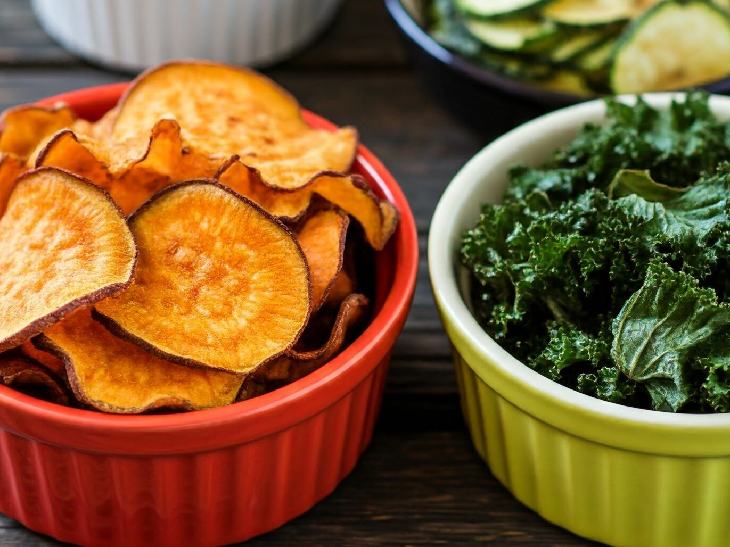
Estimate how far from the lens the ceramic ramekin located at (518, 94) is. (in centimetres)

about 48.5 cm

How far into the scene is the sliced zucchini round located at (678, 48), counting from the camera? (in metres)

about 0.490 m

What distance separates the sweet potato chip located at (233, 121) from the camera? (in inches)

about 17.4 in

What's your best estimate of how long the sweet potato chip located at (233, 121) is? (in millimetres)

about 49 mm

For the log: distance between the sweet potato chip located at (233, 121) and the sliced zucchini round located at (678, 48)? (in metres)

about 0.110 m

